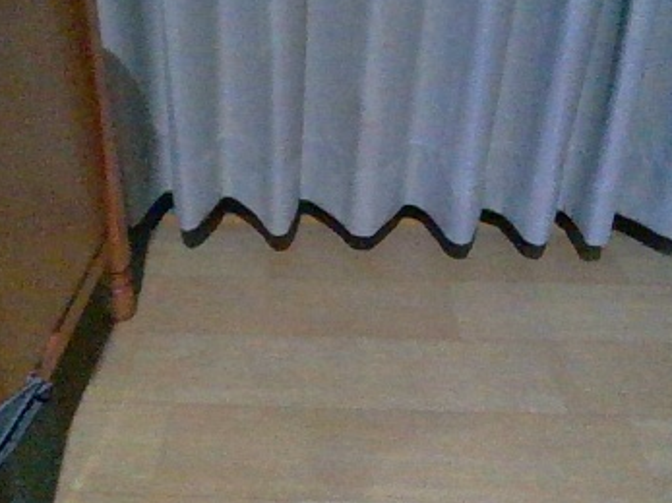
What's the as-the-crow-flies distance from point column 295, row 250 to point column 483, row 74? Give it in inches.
14.6 in
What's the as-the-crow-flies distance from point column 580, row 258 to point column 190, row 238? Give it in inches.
22.8 in
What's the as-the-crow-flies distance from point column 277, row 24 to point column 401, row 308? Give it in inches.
15.8 in
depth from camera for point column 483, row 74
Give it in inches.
38.8 in
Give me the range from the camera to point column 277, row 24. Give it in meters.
0.955 m
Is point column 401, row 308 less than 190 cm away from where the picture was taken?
yes
